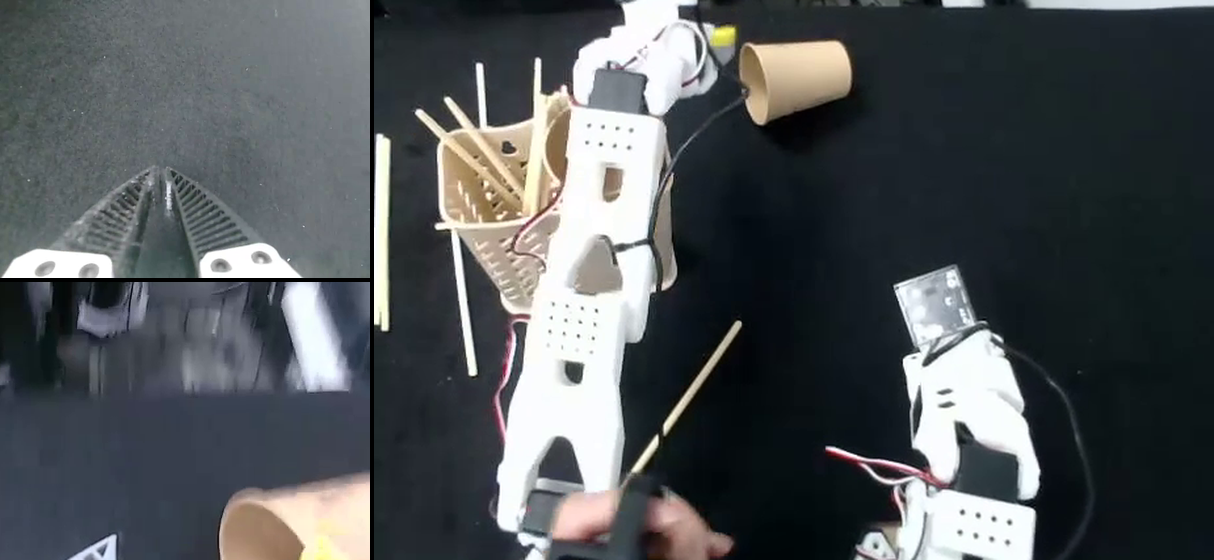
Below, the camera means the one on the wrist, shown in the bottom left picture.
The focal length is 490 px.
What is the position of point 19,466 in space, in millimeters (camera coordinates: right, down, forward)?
(-79, 21, 229)

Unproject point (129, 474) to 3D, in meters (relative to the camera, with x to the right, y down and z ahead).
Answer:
(-0.027, 0.026, 0.236)

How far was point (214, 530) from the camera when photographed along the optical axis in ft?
0.751

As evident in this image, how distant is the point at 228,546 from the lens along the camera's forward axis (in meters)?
0.212

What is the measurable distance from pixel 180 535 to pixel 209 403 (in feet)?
0.246

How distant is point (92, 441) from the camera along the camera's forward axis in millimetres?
242

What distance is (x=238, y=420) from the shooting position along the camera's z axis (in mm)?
262

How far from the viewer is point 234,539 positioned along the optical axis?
21.2 centimetres

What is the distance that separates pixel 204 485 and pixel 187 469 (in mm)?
12

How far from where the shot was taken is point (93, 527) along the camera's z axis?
0.220m

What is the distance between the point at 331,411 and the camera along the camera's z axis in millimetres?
273

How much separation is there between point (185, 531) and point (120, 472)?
42mm

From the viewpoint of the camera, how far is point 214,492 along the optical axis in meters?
0.239

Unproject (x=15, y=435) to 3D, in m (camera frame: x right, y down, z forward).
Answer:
(-0.084, 0.007, 0.237)

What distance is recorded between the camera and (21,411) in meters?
0.244

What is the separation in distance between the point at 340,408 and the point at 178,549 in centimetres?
12.2

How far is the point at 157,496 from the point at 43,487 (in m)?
0.055

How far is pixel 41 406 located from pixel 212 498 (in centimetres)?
9.8
